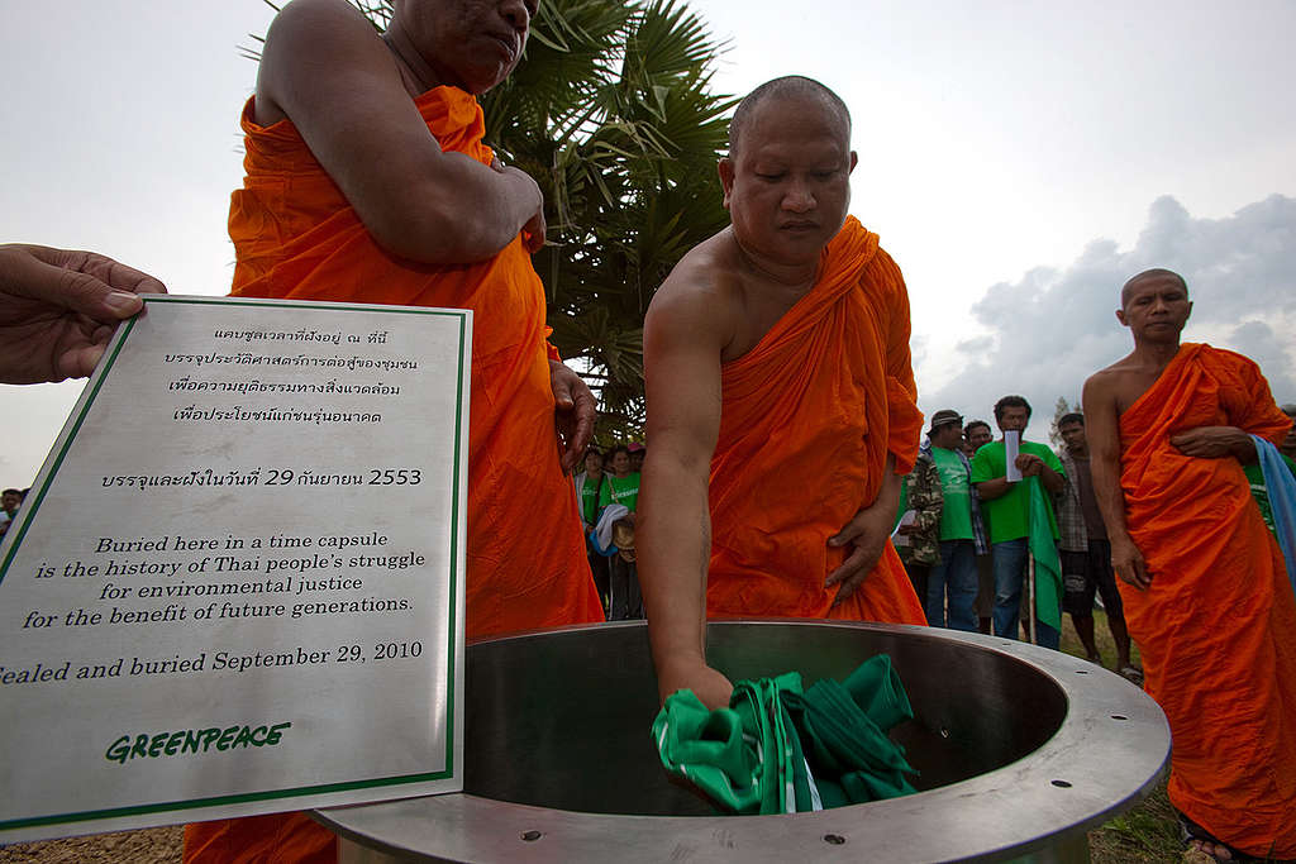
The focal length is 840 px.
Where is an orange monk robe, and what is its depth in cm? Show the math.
Position in the image: (815, 443)
Edge pixels: (776, 614), (858, 222)
Size in the image = √((858 - 776)² + (614 - 222)²) = 400 px
True size ≈ 79.0 cm
Distance = focal length · true size / size in the image = 840 · 79.0 / 400 = 165.9 cm
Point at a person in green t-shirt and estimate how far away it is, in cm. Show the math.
Position in the image: (1014, 514)
Edge pixels: (1011, 396), (1016, 638)
Size in the image = √((1016 - 1011)² + (638 - 396)²) = 242 px
True size ≈ 141.3 cm
Distance = focal length · true size / size in the image = 840 · 141.3 / 242 = 490.5 cm
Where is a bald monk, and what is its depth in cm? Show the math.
Position in the image: (777, 397)
Edge pixels: (725, 703), (804, 82)
Size in the image = √((804 - 725)² + (703 - 82)²) = 626 px
True size ≈ 121.1 cm
Distance = focal length · true size / size in the image = 840 · 121.1 / 626 = 162.5 cm
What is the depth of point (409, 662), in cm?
79.3
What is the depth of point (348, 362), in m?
0.941
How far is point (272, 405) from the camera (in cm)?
89.2
